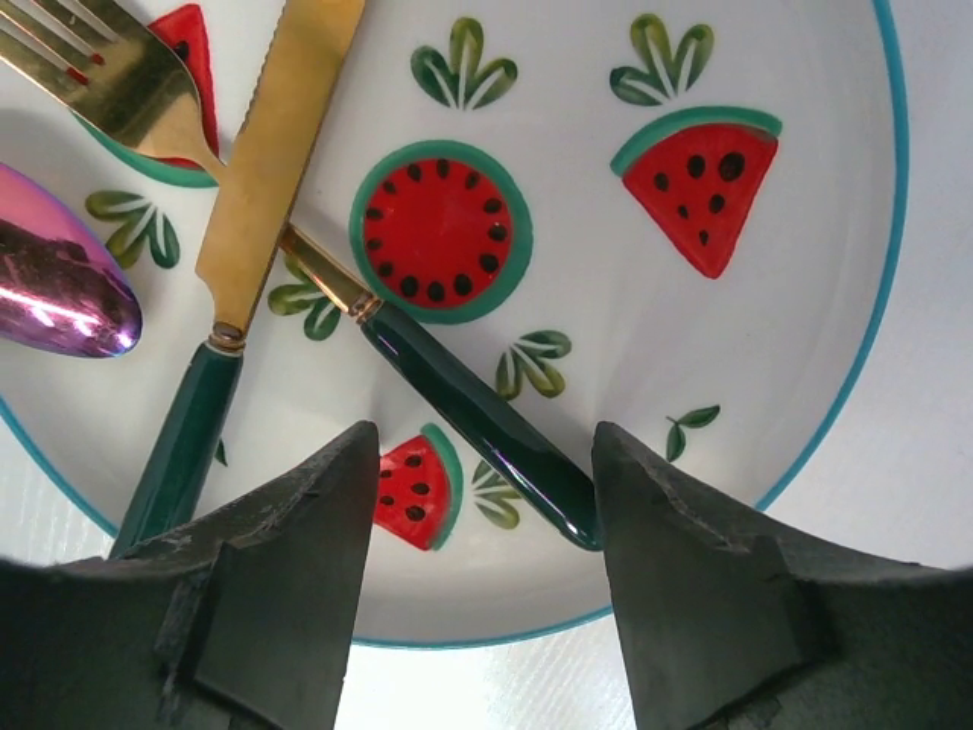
Suppose the plate seen at column 636, row 204 gets nudged to the left in the picture; would it end up more centred?

Yes.

The plate seen at column 636, row 204 gets reached by a sideways scan starting at the image centre if the scan goes which way, right or left?

Right.

